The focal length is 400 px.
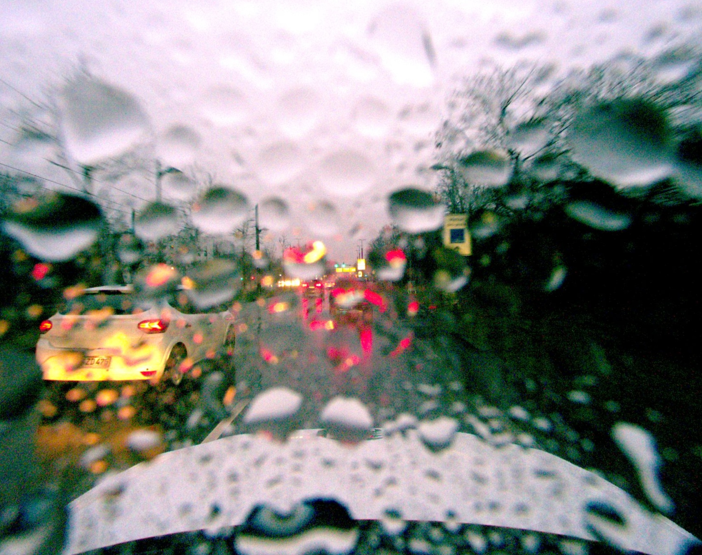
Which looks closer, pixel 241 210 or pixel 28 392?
pixel 28 392

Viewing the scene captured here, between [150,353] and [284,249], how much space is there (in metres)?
47.6

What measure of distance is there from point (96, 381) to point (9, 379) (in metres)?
0.90

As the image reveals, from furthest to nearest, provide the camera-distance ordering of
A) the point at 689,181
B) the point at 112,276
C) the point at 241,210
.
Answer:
the point at 241,210
the point at 689,181
the point at 112,276

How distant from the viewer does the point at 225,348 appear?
25.0 feet

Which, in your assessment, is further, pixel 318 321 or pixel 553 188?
pixel 553 188

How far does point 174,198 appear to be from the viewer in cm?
2046

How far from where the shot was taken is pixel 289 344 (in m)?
9.20

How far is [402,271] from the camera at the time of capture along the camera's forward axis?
17.0m

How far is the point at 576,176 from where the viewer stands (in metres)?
17.7

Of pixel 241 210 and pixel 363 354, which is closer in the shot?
pixel 363 354

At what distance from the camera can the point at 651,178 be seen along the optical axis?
12060 mm

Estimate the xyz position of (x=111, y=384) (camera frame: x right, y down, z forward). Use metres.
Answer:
(-2.64, 1.16, 4.33)

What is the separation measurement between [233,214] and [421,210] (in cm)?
1885

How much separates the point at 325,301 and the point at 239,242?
17.6 meters

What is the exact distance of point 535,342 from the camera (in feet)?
26.4

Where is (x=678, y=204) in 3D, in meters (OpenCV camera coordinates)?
(9.16, -2.03, 11.34)

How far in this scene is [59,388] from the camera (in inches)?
168

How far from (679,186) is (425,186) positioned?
8.22m

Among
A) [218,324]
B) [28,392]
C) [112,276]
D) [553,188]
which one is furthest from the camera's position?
[553,188]

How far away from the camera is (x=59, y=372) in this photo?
168 inches

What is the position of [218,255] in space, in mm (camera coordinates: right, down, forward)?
(-20693, -3432, 61631)

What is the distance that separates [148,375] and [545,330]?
823 cm
